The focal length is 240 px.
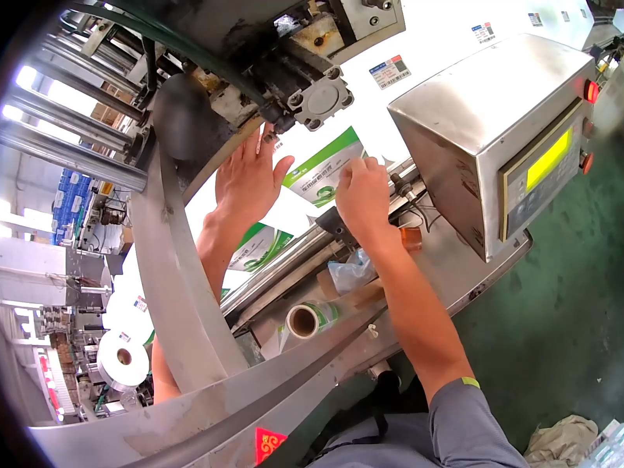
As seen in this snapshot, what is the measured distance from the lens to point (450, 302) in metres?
0.651

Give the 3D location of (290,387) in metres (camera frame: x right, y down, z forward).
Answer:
(-0.015, 0.085, 0.115)

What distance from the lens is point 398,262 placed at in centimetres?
32.1

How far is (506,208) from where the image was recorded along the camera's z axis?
0.541 ft

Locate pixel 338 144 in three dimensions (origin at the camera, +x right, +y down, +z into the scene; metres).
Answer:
(0.040, -0.149, 0.380)

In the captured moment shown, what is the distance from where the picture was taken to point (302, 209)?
656mm

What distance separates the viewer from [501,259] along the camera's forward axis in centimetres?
55.2

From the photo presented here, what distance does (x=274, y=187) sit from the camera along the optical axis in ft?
1.155

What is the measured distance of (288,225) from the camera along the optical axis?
55.7cm

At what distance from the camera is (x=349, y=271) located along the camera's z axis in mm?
650

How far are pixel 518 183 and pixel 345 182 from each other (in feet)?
0.853

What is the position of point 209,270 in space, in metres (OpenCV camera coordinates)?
(-0.137, 0.045, 0.294)

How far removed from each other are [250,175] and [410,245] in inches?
19.19

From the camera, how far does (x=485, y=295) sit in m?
0.998
